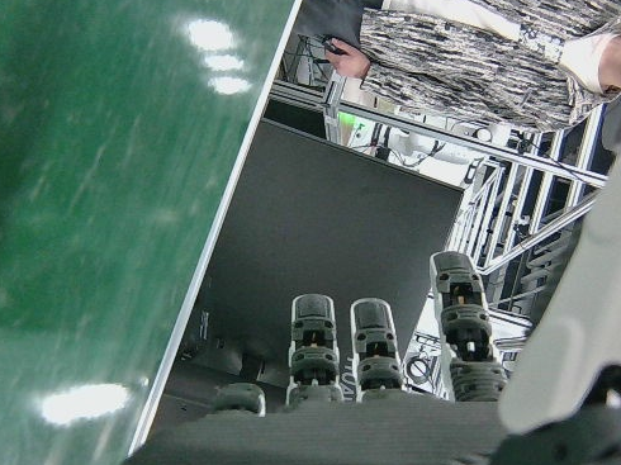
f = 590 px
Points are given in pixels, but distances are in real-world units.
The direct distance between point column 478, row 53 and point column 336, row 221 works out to 1.10 metres.
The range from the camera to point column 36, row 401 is 0.17 metres.
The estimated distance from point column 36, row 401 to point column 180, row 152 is 0.10 metres.
